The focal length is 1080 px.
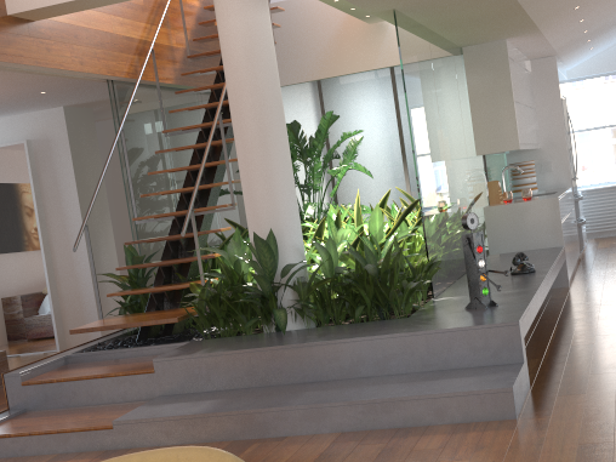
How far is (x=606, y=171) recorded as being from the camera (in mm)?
14546

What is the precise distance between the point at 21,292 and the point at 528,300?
5949 millimetres

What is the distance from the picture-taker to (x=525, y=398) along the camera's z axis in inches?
213

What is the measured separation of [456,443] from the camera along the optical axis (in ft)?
15.4

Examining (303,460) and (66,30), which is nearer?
(303,460)

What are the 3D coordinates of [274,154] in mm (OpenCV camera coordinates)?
(-202, -460, 6555)

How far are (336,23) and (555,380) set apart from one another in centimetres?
582

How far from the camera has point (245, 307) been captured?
6.50 meters

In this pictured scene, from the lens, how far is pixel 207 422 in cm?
543

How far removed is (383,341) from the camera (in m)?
5.76

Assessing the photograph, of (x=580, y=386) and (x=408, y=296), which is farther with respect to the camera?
(x=408, y=296)

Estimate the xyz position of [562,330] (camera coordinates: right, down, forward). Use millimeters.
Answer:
(1736, 681, 7341)

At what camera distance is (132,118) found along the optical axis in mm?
8746

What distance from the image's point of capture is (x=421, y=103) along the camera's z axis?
7.52m

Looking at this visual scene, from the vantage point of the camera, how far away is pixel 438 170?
7.85 metres

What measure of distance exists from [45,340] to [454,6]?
5.46 m

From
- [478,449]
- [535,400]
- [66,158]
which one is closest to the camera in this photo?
[478,449]

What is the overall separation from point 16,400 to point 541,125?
24.6 feet

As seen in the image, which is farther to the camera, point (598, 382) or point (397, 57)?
point (397, 57)

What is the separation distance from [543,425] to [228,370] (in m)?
1.94

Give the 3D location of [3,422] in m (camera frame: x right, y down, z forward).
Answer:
(-1.76, 1.11, 6.15)

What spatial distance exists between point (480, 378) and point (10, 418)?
2.79 metres

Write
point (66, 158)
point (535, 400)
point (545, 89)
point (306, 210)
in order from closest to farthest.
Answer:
point (535, 400) < point (306, 210) < point (66, 158) < point (545, 89)
